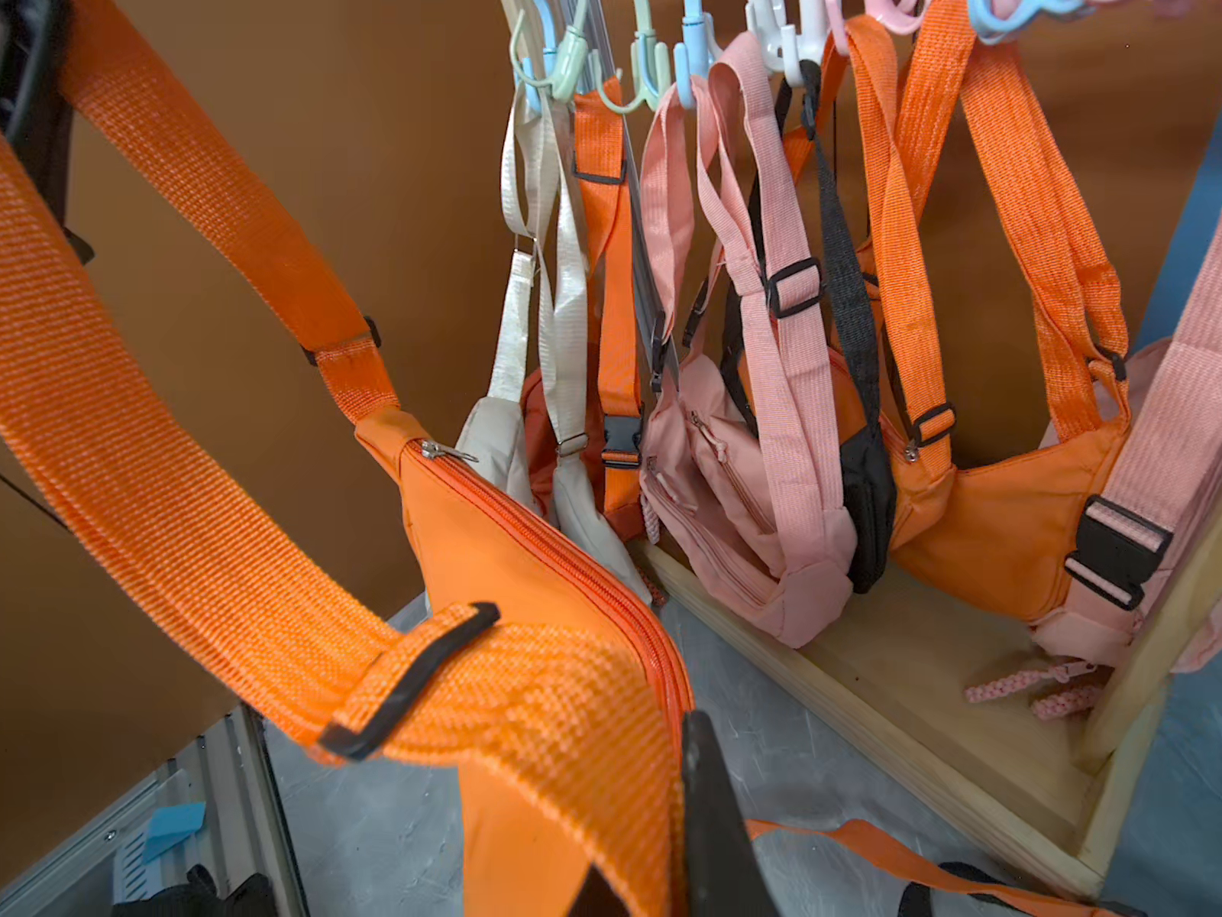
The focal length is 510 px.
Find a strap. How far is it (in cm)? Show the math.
Position in the image: (117, 81)
Opposite edges: (201, 232), (260, 182)
Apparent span = √((260 - 201)² + (232 - 182)²) = 77 px
Actual span ≈ 2.5 cm
Distance from the camera = focal length × actual span / apparent span = 510 × 2.5 / 77 = 16.6 cm
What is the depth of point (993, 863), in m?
0.373
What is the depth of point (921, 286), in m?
0.293
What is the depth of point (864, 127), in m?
0.273
